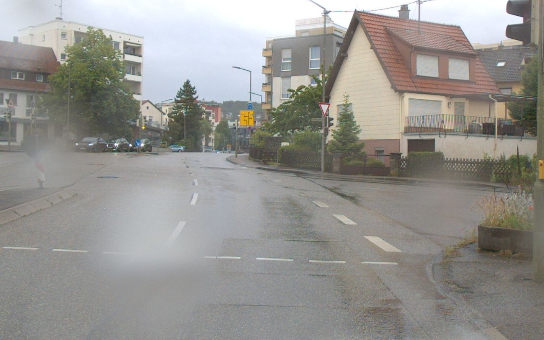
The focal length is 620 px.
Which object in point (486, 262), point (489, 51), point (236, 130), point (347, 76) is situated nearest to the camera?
point (486, 262)

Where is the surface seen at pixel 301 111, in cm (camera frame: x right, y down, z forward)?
(205, -391, 4294)

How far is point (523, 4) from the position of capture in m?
6.69

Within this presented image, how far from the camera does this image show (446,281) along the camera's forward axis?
23.2 feet

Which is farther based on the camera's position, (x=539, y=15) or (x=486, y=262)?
(x=486, y=262)

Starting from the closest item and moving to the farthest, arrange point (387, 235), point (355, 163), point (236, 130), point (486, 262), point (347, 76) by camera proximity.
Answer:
point (486, 262) → point (387, 235) → point (355, 163) → point (347, 76) → point (236, 130)

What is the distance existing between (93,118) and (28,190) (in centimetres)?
5930

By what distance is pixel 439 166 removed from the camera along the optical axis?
30.5m

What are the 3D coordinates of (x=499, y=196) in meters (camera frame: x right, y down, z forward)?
(3.32, 0.38, 8.94)

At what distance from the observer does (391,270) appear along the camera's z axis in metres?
7.73

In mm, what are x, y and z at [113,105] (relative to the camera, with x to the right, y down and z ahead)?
(-18716, -7300, 73559)

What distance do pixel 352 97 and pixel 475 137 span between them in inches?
337

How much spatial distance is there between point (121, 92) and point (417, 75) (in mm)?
49080

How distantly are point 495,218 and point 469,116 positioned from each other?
94.5 feet

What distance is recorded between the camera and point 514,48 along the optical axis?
5857 centimetres

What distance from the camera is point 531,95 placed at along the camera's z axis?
41.7 meters

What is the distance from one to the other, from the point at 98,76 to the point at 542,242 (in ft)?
233

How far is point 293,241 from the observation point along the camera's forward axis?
388 inches

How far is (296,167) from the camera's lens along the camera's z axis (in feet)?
115

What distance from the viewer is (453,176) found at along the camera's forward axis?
28073 mm

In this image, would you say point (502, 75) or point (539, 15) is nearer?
point (539, 15)

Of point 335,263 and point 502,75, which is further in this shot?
point 502,75

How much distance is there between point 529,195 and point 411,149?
2496cm
